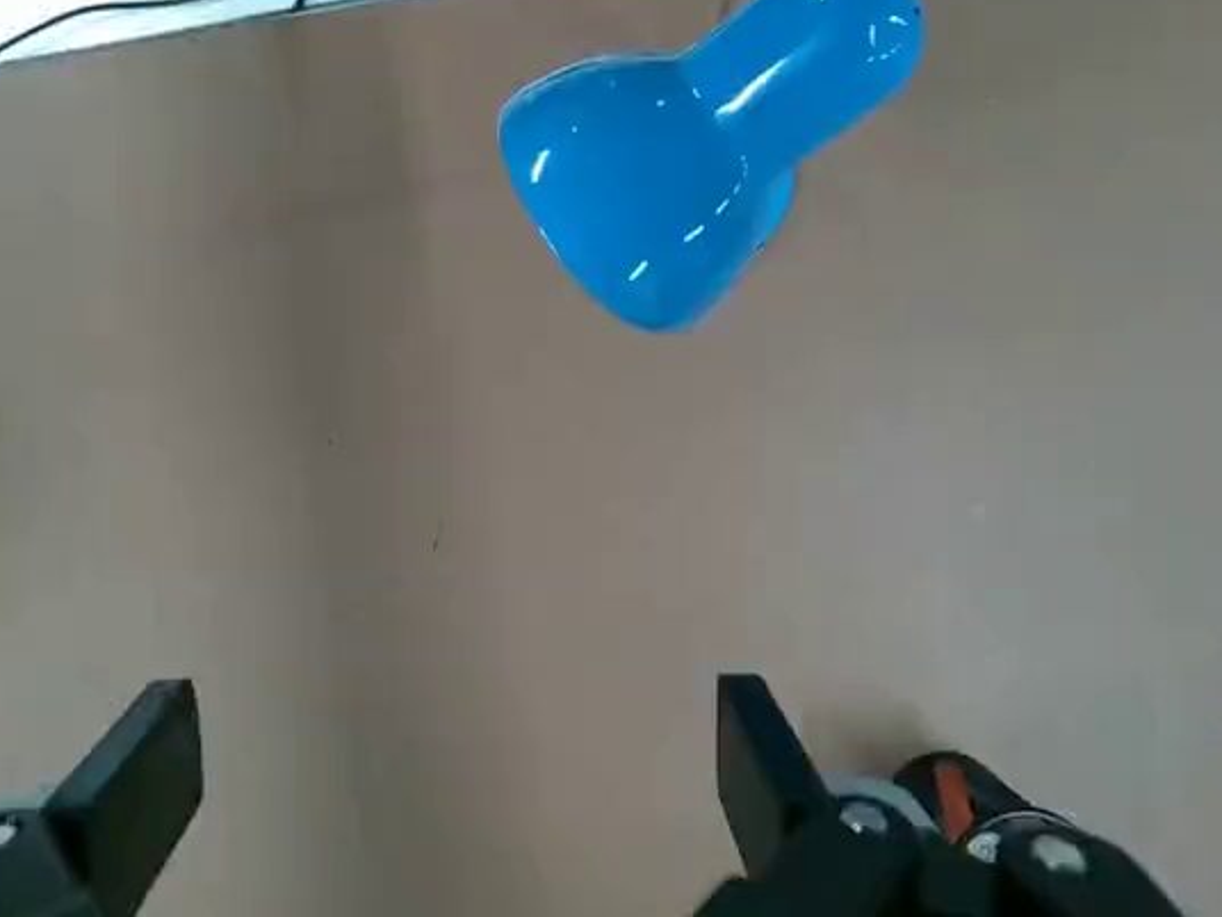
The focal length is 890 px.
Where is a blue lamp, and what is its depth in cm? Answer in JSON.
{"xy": [705, 165], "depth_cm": 29.1}
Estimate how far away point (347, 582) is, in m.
0.601
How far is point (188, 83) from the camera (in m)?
0.623
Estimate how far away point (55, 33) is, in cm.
62.7
